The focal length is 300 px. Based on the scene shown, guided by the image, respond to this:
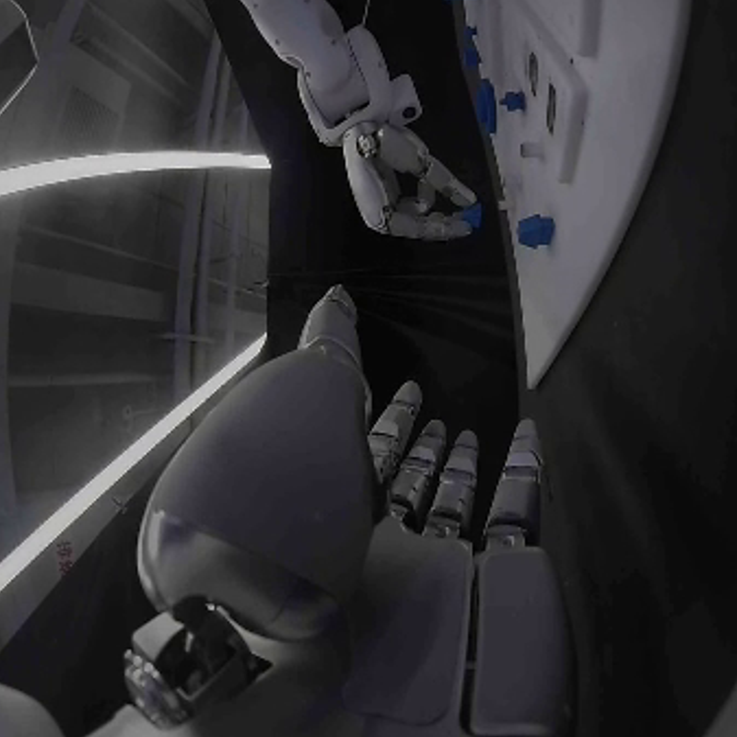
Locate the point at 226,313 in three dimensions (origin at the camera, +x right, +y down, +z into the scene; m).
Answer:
(-1.230, -0.373, 2.395)

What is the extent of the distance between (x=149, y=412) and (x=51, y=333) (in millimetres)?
875

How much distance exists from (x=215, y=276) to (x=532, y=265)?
2.605 metres

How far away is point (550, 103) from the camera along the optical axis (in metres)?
0.117

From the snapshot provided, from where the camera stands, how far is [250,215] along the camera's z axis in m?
2.684

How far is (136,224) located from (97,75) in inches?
47.13

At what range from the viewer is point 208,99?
225.6 centimetres

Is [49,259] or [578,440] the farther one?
[49,259]

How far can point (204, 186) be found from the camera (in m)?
2.200

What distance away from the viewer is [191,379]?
2102 mm

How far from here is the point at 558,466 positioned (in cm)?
17.8

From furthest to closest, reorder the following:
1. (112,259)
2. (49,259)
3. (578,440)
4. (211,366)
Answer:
(211,366), (112,259), (49,259), (578,440)

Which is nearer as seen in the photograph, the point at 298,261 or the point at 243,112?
the point at 298,261

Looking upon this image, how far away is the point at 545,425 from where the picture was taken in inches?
8.43

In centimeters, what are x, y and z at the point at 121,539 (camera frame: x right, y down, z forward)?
(-74.5, 45.8, 67.9)

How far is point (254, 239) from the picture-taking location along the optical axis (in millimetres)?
2743

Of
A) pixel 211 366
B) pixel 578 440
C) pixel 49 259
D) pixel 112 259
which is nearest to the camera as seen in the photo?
pixel 578 440

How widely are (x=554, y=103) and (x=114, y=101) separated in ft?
10.021

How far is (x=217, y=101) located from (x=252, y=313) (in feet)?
6.258

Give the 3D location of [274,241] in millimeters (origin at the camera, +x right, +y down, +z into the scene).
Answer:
(-487, -536, 1467)

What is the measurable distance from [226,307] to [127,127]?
1607 millimetres

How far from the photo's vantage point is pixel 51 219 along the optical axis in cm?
113.1
